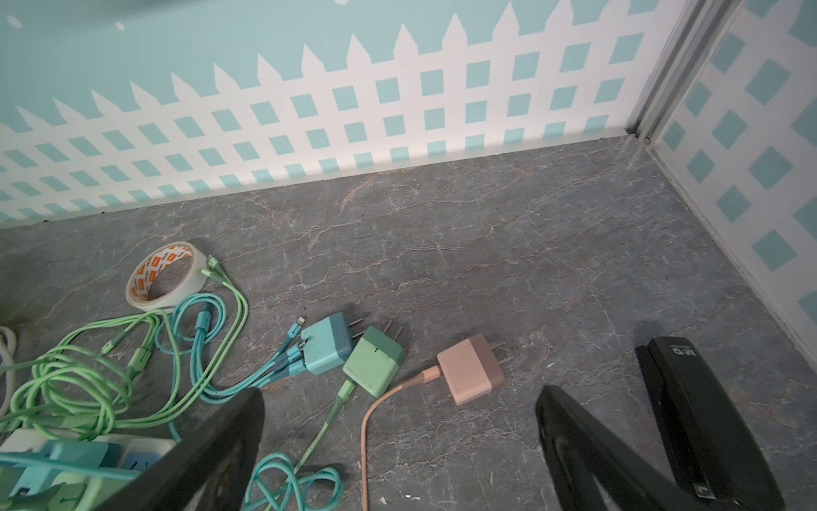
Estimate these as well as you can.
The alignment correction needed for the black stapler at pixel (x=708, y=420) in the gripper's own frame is 20.3 cm to the right and 9.3 cm down.
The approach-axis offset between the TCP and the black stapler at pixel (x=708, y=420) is 6.1 cm.
